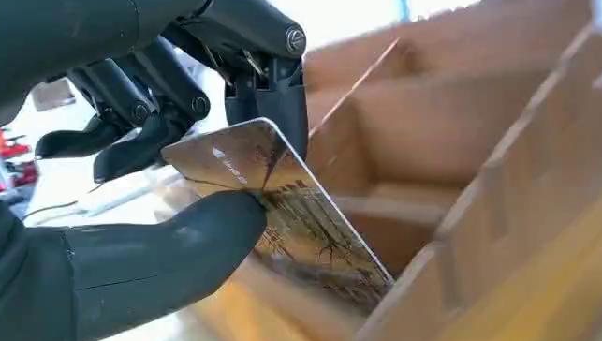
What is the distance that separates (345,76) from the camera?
0.891 ft

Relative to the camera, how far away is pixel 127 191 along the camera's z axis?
63.4 cm

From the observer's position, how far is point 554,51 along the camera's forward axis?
0.162 m

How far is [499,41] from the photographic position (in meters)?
0.180

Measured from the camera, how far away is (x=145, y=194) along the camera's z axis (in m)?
0.639

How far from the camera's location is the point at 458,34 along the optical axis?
0.642 ft

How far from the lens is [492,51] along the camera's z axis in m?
0.184

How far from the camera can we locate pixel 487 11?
0.181 m

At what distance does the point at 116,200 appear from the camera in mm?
614
